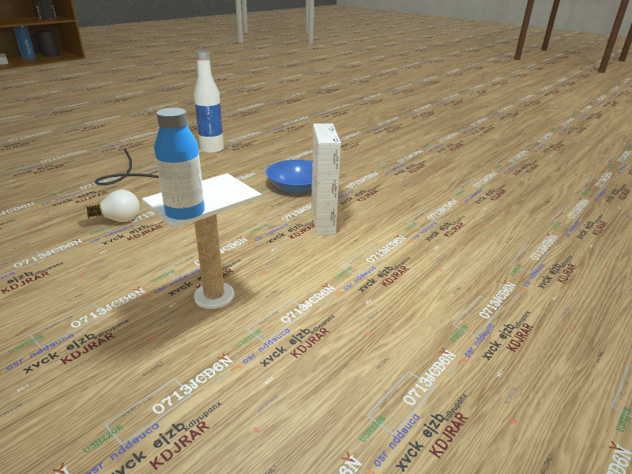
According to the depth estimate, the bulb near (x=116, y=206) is 81.2 centimeters from the camera.
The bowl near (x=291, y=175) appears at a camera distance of 102.0 centimeters.
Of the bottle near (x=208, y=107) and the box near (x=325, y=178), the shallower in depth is the box.
